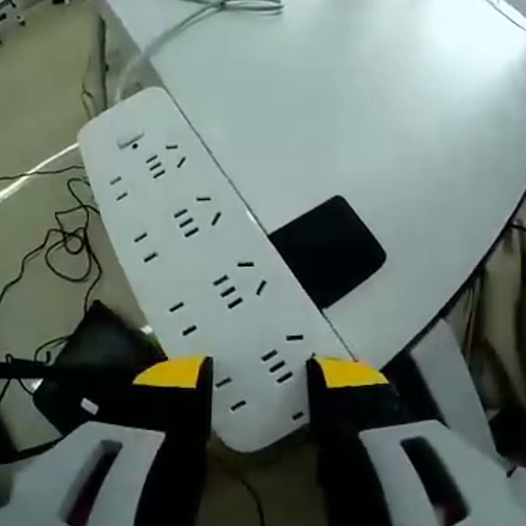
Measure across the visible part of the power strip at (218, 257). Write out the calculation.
Physical size ≈ 7.2 cm
Edge pixels: (142, 310), (261, 228)
Size in pixels = √((261 − 142)² + (310 − 228)²) = 145 px
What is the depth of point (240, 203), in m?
0.15
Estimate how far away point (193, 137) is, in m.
0.17
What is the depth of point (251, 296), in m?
0.14
